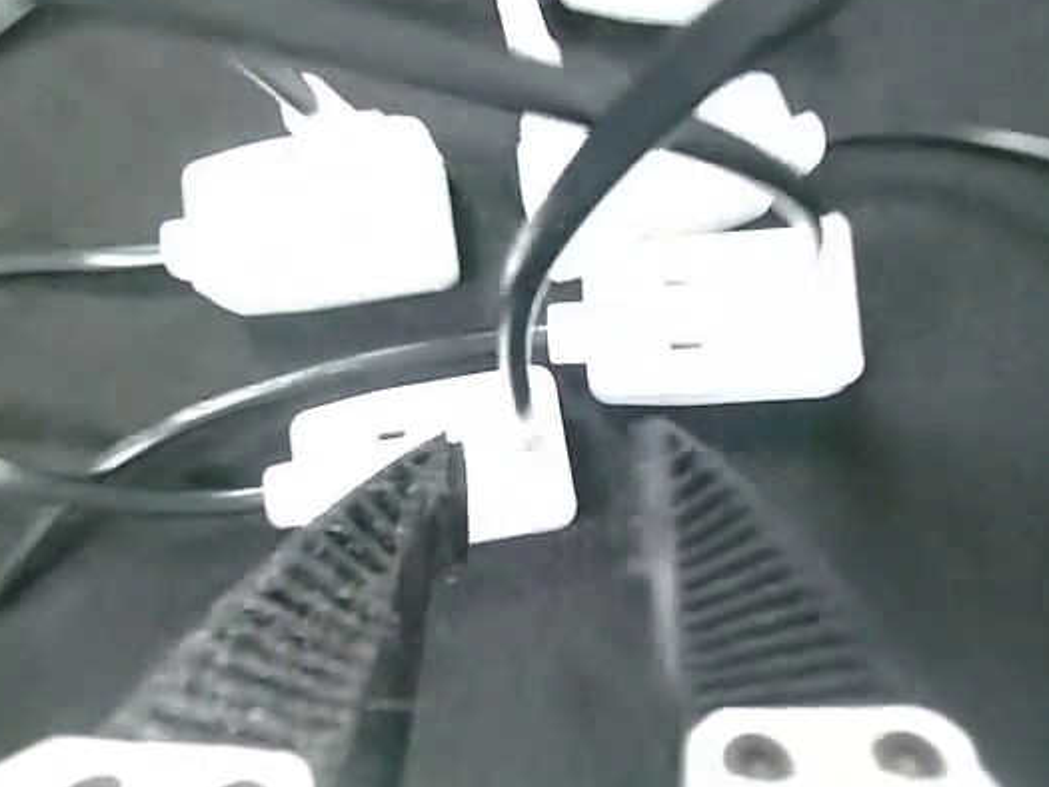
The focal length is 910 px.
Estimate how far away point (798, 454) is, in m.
0.173
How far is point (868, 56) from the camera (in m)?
0.186
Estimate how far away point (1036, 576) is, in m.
0.166
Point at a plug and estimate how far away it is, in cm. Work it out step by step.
Pixel: (712, 316)
Endpoints: (550, 344), (857, 301)
Size in the image = √((857 − 550)² + (344 − 301)²) = 310 px
Physical size ≈ 5.5 cm
Distance = focal length × physical size ÷ size in the image = 910 × 5.5 ÷ 310 = 16.1 cm
